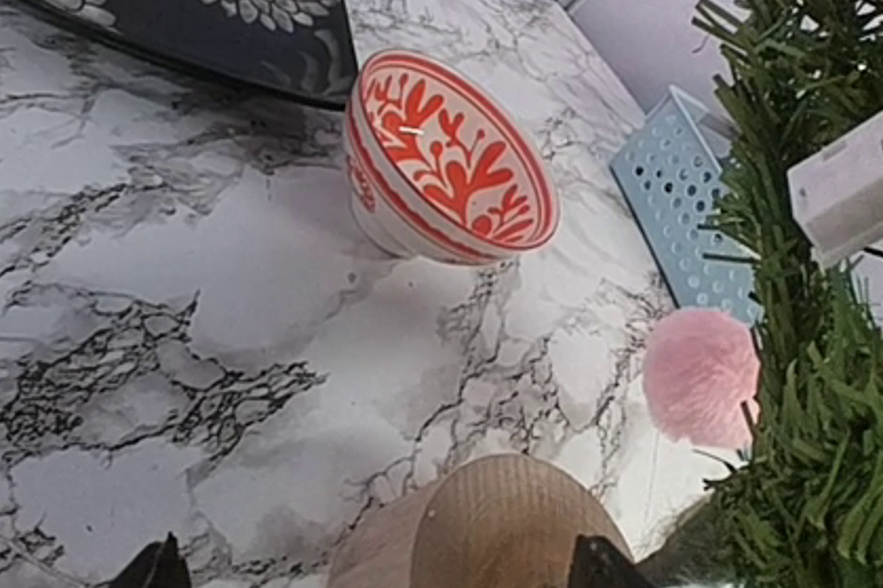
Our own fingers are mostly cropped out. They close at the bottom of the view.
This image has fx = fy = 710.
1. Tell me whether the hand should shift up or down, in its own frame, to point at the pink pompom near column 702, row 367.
down
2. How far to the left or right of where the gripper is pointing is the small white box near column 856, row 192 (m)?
0.090 right
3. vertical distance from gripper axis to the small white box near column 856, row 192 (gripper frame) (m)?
0.043 up
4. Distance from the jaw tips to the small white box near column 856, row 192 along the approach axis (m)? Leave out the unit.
0.041
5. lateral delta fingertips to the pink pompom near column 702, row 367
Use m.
0.129 right
